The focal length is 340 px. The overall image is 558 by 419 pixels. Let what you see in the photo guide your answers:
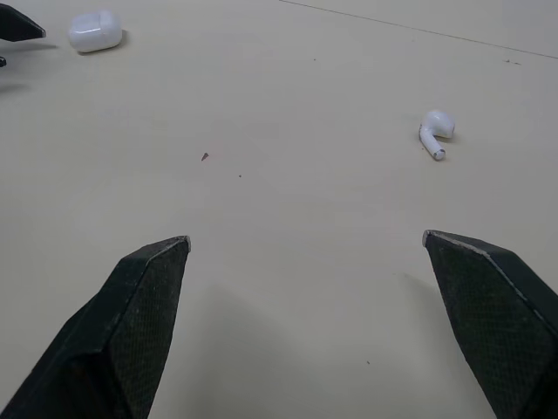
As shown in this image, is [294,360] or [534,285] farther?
[294,360]

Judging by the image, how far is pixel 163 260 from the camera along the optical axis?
82 mm

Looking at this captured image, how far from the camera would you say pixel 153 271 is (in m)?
0.07

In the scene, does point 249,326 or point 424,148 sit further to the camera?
point 424,148

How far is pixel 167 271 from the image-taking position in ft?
0.28

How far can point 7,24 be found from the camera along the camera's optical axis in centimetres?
27.2

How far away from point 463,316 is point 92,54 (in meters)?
0.33

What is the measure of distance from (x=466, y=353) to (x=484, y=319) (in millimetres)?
12

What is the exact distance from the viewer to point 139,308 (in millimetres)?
67

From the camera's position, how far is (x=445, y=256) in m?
0.09

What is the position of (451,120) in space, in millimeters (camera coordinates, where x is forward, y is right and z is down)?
(184, 95, -49)

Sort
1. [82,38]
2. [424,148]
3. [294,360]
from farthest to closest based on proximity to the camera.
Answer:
[82,38] → [424,148] → [294,360]

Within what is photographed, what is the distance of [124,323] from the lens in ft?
0.20

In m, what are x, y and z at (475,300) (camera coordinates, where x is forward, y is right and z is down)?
(0.076, 0.044, 0.021)

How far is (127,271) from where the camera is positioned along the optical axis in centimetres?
7.2

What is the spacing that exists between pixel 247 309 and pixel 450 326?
0.213ft

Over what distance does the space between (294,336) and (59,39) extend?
350 mm

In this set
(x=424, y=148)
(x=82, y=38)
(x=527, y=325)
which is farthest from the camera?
(x=82, y=38)

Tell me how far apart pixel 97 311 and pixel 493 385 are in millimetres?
81

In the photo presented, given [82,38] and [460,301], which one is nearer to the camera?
[460,301]

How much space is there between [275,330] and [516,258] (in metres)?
0.08

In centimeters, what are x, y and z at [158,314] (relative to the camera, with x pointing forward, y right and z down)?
(7.6, -2.8, 2.4)

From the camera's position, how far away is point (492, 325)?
7.0cm
